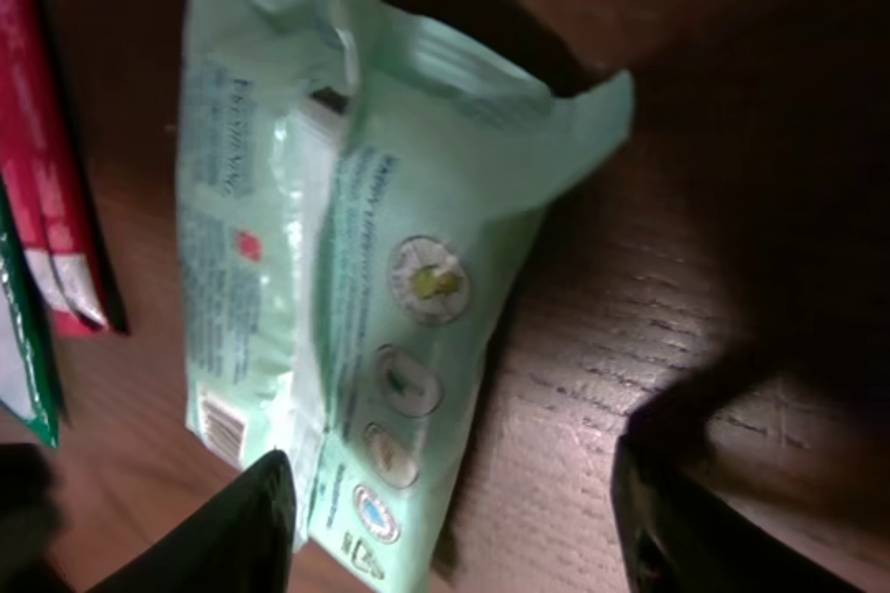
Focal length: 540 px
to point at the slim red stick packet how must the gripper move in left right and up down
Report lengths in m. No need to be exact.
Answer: left by 0.12; up by 0.02
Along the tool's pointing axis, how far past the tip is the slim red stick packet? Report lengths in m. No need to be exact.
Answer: 0.09
